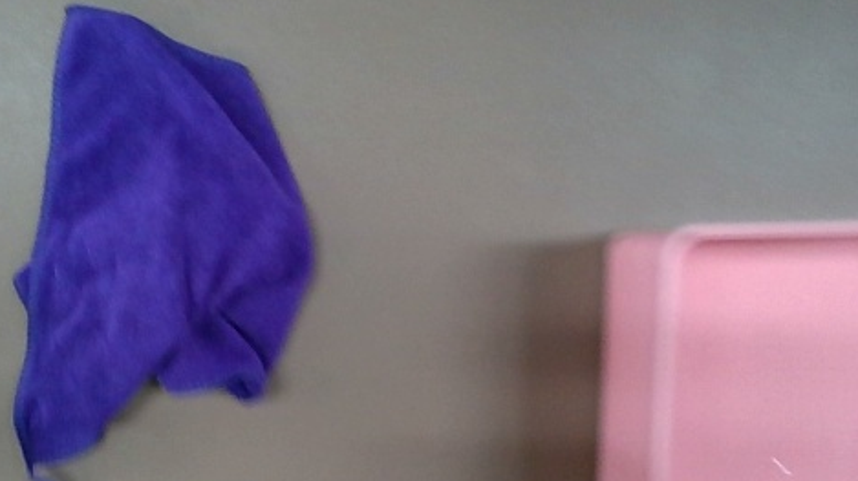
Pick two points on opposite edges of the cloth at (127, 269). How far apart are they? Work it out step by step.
True size: about 16.0 cm
Edge pixels: (33, 252), (299, 302)
Size in the image = sqrt((299 - 33)^2 + (302 - 252)^2) = 271 px
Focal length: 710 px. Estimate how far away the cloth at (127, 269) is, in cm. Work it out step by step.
Depth = focal length * true size / size in the image = 710 * 16.0 / 271 = 41.9 cm
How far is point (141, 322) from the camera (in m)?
0.400
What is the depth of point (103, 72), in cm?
39.4
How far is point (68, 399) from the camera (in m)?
0.424
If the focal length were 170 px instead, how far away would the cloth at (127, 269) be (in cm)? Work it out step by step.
Depth = focal length * true size / size in the image = 170 * 16.0 / 271 = 10.0 cm
